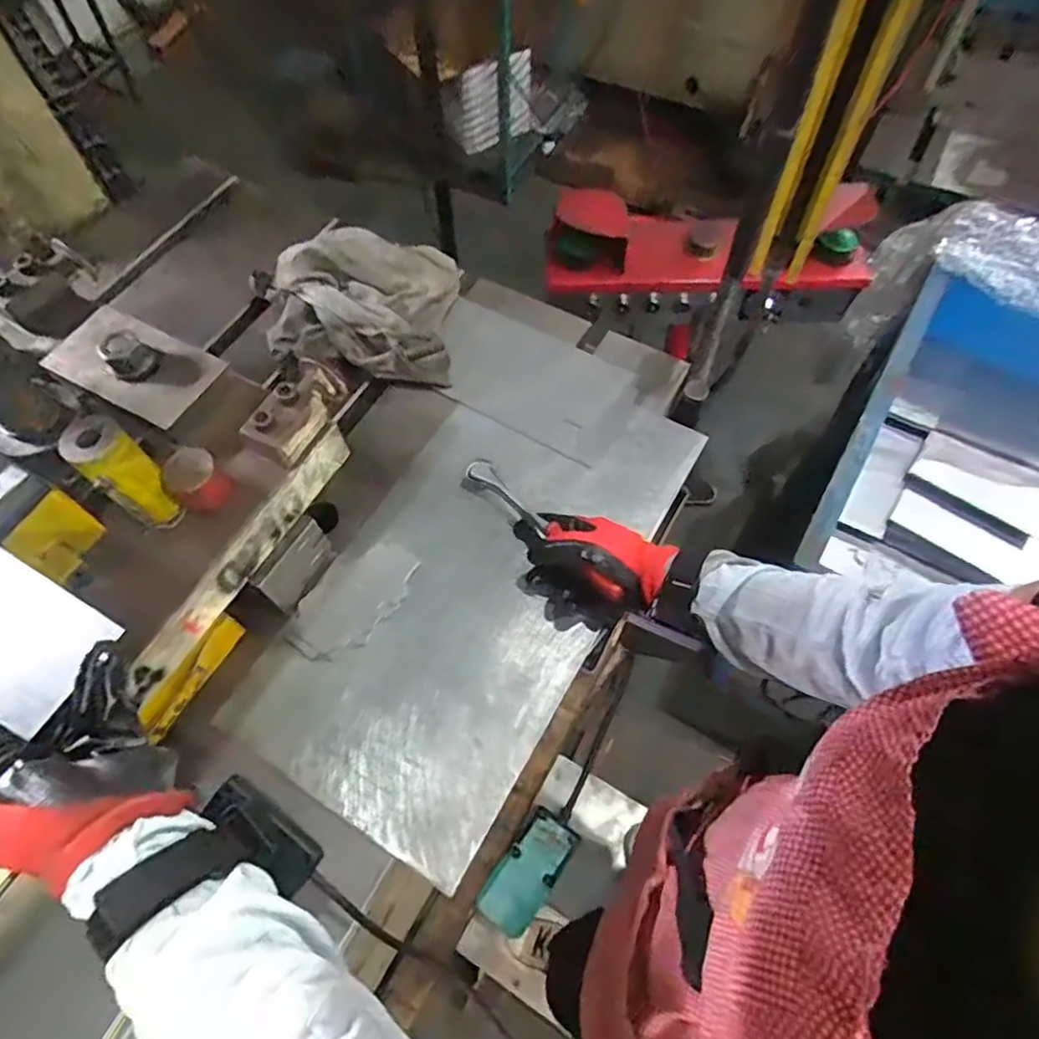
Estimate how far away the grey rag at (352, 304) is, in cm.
76.2
